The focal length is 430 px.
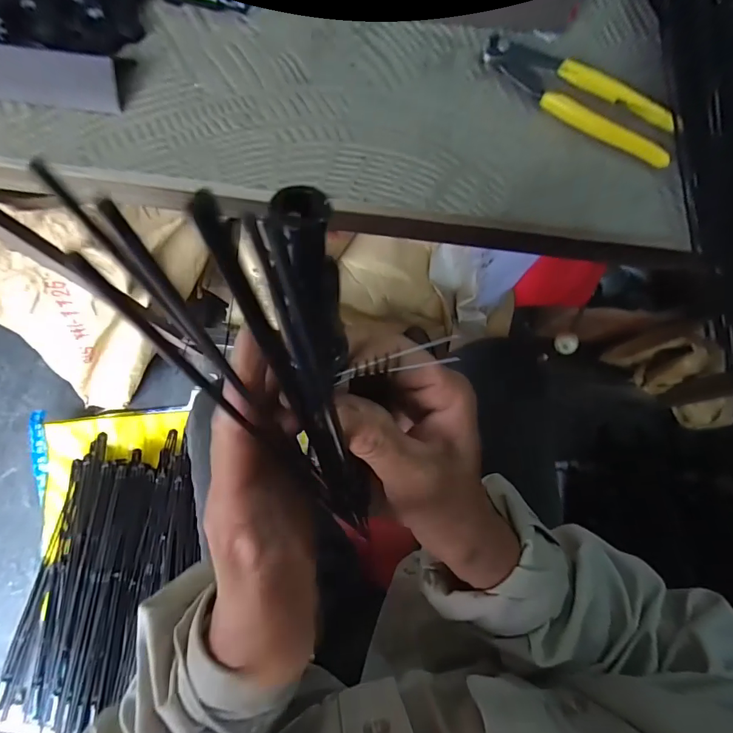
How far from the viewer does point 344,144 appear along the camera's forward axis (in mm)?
329

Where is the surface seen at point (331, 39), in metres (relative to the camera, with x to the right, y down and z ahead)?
(-0.029, -0.270, 0.355)

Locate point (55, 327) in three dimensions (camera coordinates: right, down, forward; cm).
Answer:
(-57.7, -7.3, 79.7)

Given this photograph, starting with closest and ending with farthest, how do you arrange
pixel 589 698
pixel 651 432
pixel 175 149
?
pixel 589 698
pixel 175 149
pixel 651 432

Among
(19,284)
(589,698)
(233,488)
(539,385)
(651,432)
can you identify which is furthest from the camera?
(539,385)

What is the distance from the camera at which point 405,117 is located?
1.104ft

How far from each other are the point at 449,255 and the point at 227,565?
3.273 ft

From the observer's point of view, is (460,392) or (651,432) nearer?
(460,392)

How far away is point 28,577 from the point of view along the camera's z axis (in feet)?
3.27

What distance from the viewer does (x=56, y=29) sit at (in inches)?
12.54

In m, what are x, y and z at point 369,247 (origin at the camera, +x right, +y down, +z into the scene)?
(0.008, -0.288, 1.036)

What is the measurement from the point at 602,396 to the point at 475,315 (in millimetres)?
359

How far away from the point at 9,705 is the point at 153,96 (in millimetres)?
1266

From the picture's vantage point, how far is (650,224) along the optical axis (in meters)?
0.32

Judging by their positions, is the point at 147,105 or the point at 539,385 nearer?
the point at 147,105

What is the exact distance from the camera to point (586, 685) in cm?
23.1

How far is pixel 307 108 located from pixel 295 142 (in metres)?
0.03

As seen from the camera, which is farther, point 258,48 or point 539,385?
point 539,385

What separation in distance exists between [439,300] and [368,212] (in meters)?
0.78

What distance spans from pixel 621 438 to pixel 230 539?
3.557 feet

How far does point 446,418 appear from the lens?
0.595ft

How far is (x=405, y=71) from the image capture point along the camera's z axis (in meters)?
0.35

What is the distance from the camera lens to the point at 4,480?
1062 mm
